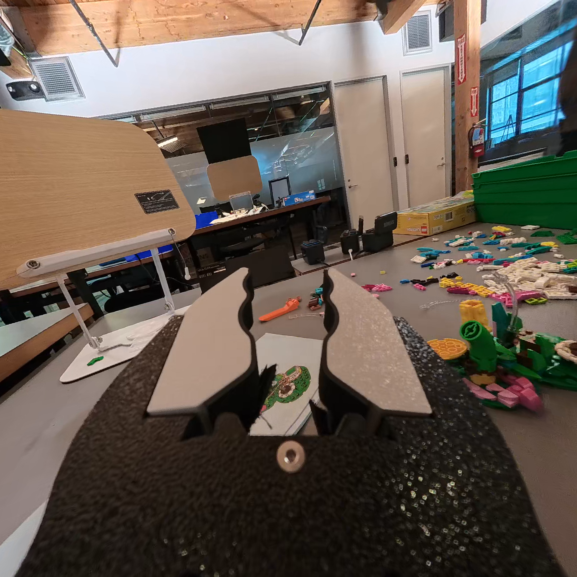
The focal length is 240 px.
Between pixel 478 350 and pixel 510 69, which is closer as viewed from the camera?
pixel 478 350

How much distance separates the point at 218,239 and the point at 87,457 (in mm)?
1817

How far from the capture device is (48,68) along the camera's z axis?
109.40 inches

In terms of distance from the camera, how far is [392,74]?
150.98 inches

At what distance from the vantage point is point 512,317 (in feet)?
0.632

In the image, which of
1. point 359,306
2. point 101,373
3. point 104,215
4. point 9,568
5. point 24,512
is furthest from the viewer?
point 104,215

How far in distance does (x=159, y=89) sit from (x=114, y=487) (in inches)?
170.91

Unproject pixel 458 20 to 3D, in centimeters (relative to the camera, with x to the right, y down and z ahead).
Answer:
(190.2, -300.7, 271.4)

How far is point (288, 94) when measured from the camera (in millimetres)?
3623

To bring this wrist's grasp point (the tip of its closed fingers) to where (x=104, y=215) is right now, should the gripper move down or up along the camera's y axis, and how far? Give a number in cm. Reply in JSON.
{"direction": "up", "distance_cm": 10.8}

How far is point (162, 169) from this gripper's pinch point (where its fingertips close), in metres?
0.476

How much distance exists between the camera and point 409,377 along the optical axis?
0.070 m

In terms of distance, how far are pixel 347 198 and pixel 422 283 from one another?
4148 millimetres

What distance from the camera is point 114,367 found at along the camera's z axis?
355mm

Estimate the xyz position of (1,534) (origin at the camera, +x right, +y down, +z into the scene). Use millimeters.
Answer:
(-196, 168, 165)

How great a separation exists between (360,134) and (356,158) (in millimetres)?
370

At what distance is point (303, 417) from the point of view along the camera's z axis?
0.198 meters

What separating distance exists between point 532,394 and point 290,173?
427.9cm

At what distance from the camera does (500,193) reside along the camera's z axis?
574 millimetres

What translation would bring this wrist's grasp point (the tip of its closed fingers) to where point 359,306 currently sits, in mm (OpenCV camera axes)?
(28, 17, -46)

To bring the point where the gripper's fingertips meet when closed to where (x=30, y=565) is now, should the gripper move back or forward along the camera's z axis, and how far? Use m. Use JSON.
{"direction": "back", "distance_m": 0.104}

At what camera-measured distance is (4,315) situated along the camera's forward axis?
154.4 cm

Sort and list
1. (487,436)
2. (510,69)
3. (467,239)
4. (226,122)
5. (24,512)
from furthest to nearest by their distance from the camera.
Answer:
(510,69), (226,122), (467,239), (24,512), (487,436)

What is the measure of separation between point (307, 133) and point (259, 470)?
457.2cm

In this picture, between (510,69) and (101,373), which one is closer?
(101,373)

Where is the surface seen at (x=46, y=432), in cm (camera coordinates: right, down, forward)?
(-25.4, 15.2, 25.4)

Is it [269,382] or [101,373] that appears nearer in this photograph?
[269,382]
